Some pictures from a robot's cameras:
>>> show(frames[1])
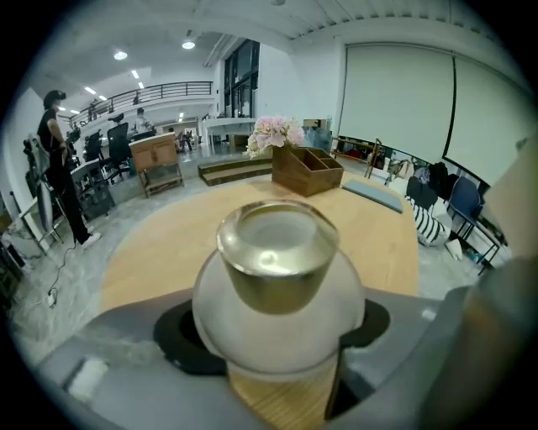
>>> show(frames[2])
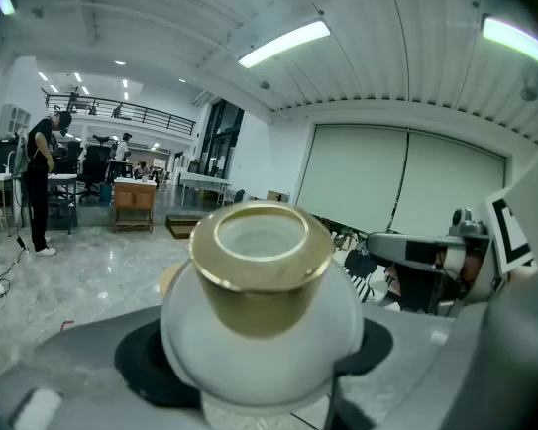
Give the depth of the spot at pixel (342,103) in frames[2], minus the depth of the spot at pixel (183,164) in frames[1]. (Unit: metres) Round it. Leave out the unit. 0.3
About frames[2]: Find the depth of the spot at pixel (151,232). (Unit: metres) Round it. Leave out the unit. 1.9
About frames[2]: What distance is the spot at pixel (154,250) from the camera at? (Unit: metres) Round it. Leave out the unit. 1.5
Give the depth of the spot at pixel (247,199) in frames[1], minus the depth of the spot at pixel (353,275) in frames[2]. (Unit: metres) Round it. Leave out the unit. -1.4
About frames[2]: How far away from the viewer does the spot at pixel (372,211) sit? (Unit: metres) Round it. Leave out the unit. 2.1
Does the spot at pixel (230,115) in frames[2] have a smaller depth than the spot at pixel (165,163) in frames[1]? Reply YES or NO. NO
